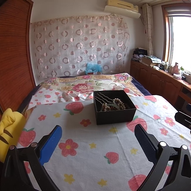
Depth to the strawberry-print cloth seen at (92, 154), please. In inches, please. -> 7.6 in
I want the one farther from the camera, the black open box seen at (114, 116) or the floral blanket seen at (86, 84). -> The floral blanket
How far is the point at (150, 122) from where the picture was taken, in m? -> 0.279 m
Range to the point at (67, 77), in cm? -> 143.9 cm
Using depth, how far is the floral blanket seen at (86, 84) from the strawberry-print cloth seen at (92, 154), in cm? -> 109.0 cm
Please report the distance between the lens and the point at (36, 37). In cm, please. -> 144.3 cm
